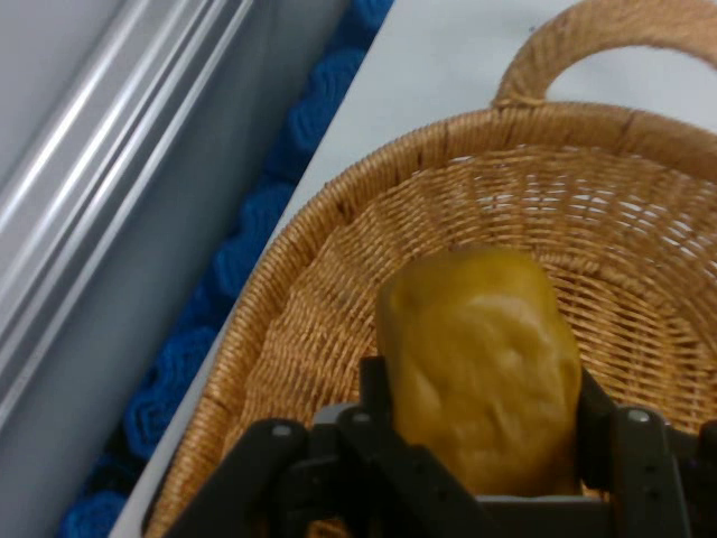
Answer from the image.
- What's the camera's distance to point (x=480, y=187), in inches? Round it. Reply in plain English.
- From the lens, point (x=480, y=187) is about 12 in away.
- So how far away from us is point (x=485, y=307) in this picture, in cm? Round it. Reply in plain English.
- The range from the camera to point (x=485, y=307) is 15 cm.
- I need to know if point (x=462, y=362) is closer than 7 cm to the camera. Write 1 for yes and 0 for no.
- 0
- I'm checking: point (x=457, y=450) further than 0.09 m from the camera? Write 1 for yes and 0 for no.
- 1
